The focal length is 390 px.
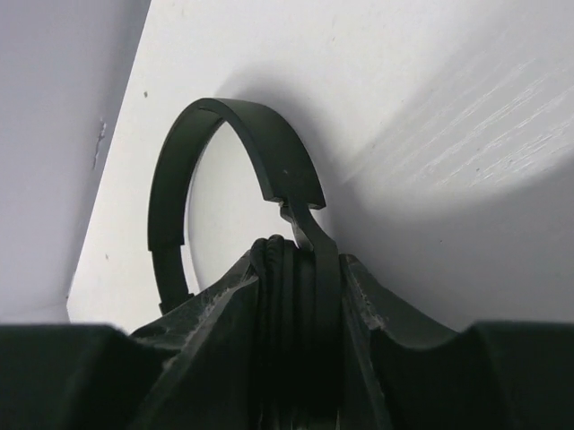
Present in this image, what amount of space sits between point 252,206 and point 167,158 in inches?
2.71

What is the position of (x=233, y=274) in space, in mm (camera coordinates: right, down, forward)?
(-16, 18, 118)

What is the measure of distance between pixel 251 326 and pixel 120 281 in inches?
15.39

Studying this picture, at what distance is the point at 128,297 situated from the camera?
43.3 centimetres

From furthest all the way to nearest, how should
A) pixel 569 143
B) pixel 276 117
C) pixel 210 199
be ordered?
pixel 210 199 → pixel 276 117 → pixel 569 143

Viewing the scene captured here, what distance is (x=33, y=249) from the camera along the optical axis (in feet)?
2.024

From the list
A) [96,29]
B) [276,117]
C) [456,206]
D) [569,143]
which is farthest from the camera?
[96,29]

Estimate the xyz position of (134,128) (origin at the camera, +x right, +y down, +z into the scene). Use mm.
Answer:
(-130, -74, 338)

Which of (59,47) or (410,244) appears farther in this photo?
(59,47)

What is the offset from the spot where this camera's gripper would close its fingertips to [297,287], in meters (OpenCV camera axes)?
(-0.003, 0.004, -0.031)

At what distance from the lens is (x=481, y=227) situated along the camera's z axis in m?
0.110

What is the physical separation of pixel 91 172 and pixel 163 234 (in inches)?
10.87

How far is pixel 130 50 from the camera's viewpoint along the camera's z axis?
324 millimetres

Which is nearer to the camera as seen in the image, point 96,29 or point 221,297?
point 221,297

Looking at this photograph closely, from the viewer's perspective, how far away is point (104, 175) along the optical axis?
43.9cm

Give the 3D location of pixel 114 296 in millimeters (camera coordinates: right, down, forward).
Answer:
(-212, 100, 488)

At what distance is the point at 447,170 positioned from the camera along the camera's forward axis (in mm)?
116

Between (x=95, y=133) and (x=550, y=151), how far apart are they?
16.70 inches

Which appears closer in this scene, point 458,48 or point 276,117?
point 458,48

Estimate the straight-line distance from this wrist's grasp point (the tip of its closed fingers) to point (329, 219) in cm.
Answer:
2.3

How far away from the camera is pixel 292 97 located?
0.552ft

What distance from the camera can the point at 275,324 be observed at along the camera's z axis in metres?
0.113

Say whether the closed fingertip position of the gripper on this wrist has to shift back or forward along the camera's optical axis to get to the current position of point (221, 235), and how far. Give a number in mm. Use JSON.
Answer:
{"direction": "forward", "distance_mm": 83}

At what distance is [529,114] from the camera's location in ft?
0.315

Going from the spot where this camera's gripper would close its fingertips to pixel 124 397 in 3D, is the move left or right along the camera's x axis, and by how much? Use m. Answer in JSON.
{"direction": "left", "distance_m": 0.023}

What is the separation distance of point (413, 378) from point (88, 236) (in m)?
0.586

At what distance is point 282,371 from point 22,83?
335mm
